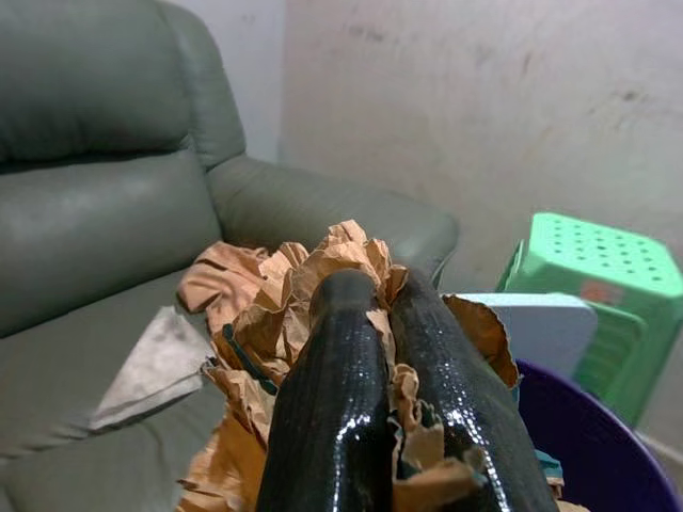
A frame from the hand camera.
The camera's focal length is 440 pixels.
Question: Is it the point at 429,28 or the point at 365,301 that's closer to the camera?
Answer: Should be the point at 365,301.

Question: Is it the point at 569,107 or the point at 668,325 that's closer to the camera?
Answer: Should be the point at 668,325.

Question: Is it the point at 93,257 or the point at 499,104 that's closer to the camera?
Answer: Should be the point at 93,257.

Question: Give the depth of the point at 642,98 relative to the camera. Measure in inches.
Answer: The camera is 33.4 inches from the point at 642,98.

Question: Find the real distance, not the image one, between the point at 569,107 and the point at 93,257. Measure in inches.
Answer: About 39.2 inches.

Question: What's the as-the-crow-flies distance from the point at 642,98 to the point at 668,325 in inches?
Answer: About 18.0 inches apart.

